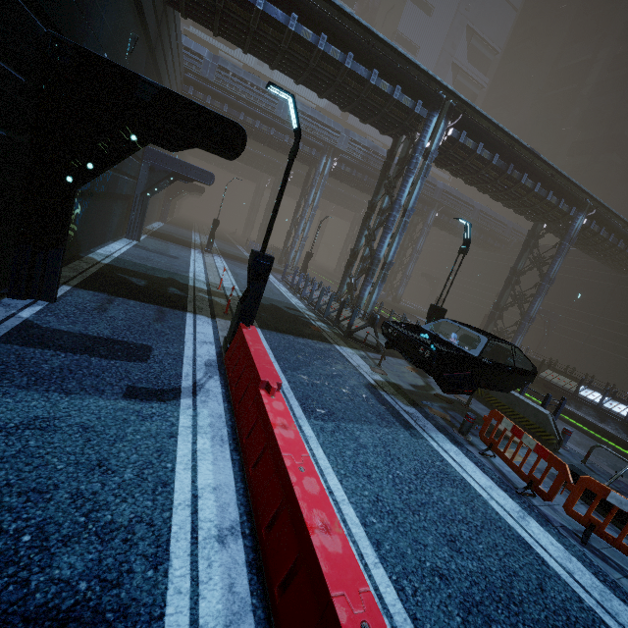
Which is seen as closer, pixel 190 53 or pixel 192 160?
pixel 190 53

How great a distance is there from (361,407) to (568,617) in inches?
166

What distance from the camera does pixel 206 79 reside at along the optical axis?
24.0 meters

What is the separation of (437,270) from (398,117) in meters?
38.1

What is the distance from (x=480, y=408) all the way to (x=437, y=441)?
4173 mm

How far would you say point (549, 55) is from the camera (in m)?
58.1

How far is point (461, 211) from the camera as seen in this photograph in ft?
116

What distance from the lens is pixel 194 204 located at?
79.0 m

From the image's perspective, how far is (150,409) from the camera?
4645mm

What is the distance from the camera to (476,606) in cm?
342

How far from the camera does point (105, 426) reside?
4.04 metres

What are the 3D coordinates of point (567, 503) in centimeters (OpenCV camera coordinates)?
(443, 332, 549)

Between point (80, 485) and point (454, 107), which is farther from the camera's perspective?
point (454, 107)

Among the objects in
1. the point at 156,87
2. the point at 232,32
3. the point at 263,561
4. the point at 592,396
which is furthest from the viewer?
the point at 592,396

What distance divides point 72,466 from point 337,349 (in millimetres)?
8232

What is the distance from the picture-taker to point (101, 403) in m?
4.41

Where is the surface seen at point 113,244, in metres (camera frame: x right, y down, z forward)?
(-9.31, -3.21, 14.56)

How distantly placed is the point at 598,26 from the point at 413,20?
96.9ft

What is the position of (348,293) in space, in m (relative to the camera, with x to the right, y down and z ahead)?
(2.08, -1.20, 18.72)

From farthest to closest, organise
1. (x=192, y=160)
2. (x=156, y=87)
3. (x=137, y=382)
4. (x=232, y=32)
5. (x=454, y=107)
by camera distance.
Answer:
1. (x=192, y=160)
2. (x=454, y=107)
3. (x=232, y=32)
4. (x=156, y=87)
5. (x=137, y=382)

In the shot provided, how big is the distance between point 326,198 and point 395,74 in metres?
32.6

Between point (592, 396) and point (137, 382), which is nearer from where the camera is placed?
point (137, 382)

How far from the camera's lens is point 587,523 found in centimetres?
529
